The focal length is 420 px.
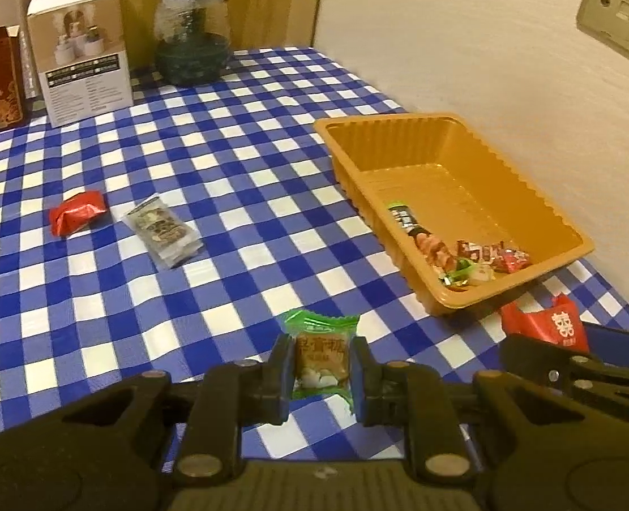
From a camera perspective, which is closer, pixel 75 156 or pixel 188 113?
pixel 75 156

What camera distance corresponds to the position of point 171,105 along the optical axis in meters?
0.576

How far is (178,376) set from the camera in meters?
0.302

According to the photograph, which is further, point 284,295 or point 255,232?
point 255,232

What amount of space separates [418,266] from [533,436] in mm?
262

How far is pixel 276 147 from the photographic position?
1.727 feet

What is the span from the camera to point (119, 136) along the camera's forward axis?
0.513 metres

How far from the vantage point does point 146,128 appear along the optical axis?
53.0 cm

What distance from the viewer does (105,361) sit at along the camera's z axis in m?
0.301

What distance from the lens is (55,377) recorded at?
11.09 inches

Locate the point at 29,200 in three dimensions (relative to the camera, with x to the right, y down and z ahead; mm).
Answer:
(-335, -61, 411)

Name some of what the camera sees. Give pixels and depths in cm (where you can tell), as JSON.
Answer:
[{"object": "green-wrapped candy", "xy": [321, 358], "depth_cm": 14.5}, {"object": "red wrapped candy", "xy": [76, 212], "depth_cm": 38.3}, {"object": "white carton", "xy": [80, 51], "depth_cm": 46.4}, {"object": "glass jar", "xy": [192, 34]}, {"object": "silver packet", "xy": [163, 232], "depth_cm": 37.3}]

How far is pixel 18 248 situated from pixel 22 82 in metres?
0.312

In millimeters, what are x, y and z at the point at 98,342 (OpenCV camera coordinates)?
(-179, 72, 312)

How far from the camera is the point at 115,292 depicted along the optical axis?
34.9 cm

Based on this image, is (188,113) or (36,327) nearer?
(36,327)

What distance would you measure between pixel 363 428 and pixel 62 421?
0.255 meters

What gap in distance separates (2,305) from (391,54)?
0.651 m
